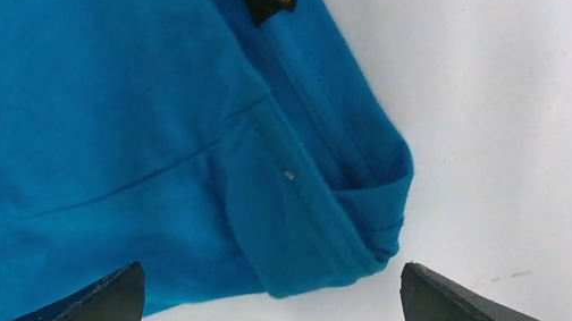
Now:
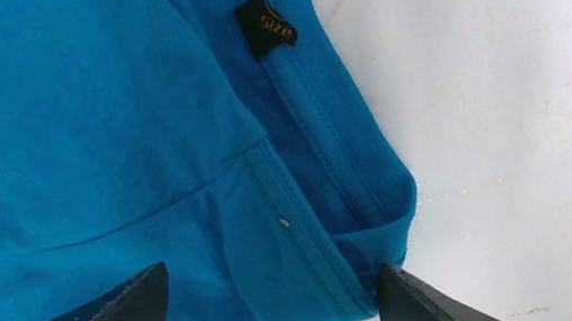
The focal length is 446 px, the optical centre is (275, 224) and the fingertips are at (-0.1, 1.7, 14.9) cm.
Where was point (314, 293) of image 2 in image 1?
[316, 247]
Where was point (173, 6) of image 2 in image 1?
out of view
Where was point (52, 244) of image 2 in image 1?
[52, 206]
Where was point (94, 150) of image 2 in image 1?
[96, 112]
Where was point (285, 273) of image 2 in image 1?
[288, 228]
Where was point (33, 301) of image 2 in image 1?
[31, 264]
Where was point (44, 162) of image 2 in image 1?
[47, 121]
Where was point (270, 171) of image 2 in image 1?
[275, 126]
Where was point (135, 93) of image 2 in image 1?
[138, 54]
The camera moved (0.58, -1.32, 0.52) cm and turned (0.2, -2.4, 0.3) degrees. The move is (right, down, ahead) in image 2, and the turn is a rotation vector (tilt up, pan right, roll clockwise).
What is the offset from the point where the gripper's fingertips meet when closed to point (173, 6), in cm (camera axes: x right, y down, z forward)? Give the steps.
In image 1: out of view, so can't triangulate
Depth ≈ 13.6 cm
Right of the camera = (x - centre x) × depth / focal length = (173 - 275) × 13.6 / 446 = -3.1 cm
Down from the camera = (y - centre y) × depth / focal length = (6 - 224) × 13.6 / 446 = -6.6 cm
From the fingertips = (right, down, depth) - fingertips = (-3.1, -6.6, 13.6) - (-0.1, 1.7, 14.9) = (-3.0, -8.3, -1.3) cm
Between the fingers? no
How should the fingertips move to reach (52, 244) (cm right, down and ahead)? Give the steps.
In image 1: (52, 206)
Lens distortion: small
Corrected for the turn = (52, 206) rotated by (-0.2, 2.4, -0.3) degrees = (75, 209)
Disparity in y = 209 - 244 = -35 px
Pixels from centre = 209 - 224 = -15 px
Depth = (focal length × move down - pixels from centre × move ahead) / disparity = (446 × (-1.32) - (-15) × 0.52) / (-35) = (-588.72 - (-7.8)) / (-35) = -580.92 / (-35) = 16.6 cm
Right of the camera = (x - centre x) × depth / focal length = (52 - 275) × 16.6 / 446 = -8.3 cm
Down from the camera = (y - centre y) × depth / focal length = (244 - 224) × 16.6 / 446 = 0.7 cm
From the fingertips = (right, down, depth) - fingertips = (-8.3, 0.7, 16.6) - (-0.1, 1.7, 14.9) = (-8.2, -1.0, 1.7) cm
Between the fingers? no
